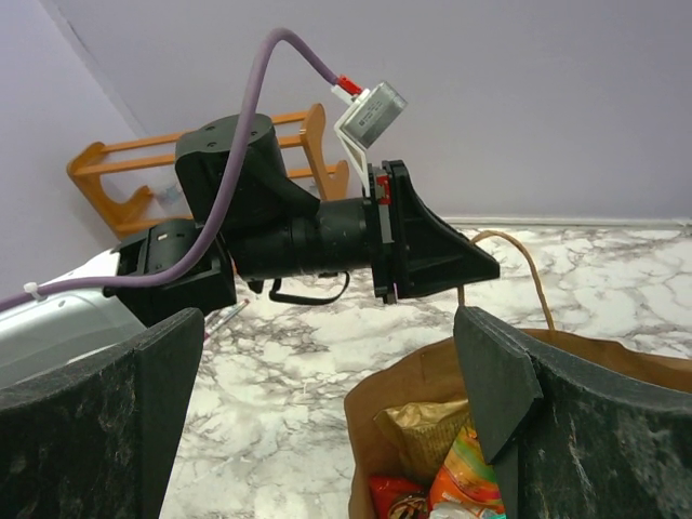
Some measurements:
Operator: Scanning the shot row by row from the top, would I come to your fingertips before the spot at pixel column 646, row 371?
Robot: yes
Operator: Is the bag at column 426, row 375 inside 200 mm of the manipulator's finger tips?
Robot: no
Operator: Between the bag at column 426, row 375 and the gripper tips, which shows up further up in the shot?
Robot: the gripper tips
